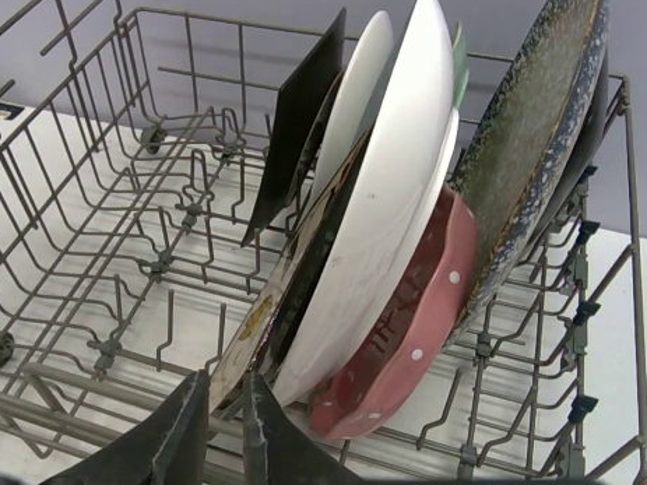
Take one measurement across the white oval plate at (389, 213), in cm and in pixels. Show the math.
Actual size ≈ 16.8 cm
Edges: (323, 377), (449, 37)
Size in the image = sqrt((449 - 323)^2 + (377 - 37)^2) = 363 px
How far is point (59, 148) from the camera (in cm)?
71.5
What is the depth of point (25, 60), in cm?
71.8
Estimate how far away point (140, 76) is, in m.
0.66
